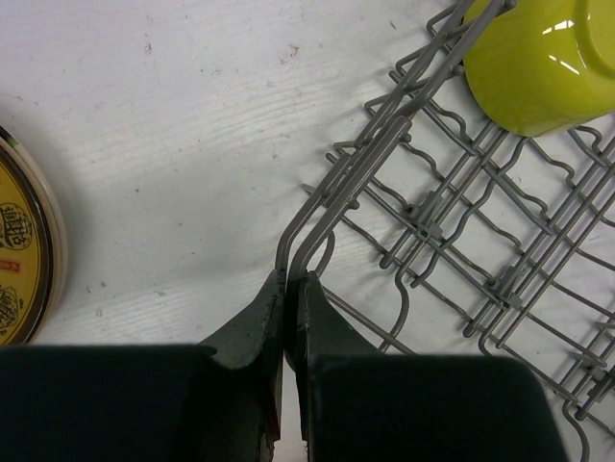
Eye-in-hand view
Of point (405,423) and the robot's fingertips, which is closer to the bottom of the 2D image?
point (405,423)
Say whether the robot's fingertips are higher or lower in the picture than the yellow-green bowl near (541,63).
lower
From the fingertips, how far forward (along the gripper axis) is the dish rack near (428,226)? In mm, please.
80 mm
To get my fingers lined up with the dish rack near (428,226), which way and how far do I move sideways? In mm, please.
right by 81 mm
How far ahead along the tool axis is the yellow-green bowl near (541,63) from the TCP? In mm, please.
100 mm
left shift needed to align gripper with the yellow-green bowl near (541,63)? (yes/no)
no
